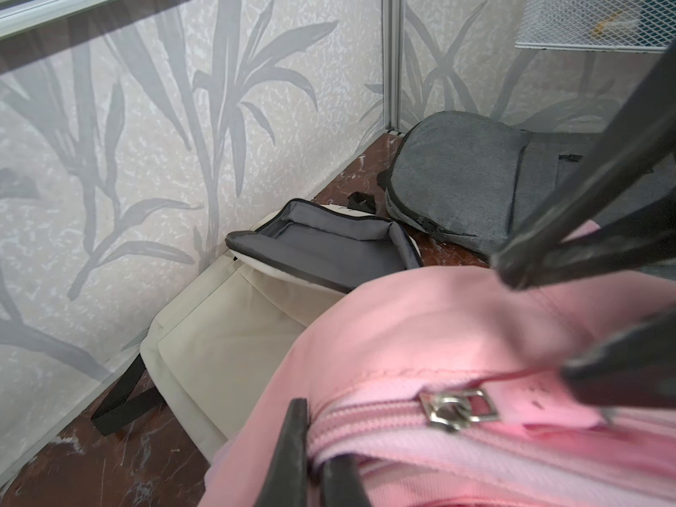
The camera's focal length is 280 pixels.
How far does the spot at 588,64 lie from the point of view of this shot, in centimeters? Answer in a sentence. Seen from the camera, the spot at 588,64 lies at a depth of 51.1 cm.
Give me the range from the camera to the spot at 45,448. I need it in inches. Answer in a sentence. The spot at 45,448 appears at a camera distance of 14.1 in.
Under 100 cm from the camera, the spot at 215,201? Yep.
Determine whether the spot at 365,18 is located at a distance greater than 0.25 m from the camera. Yep.
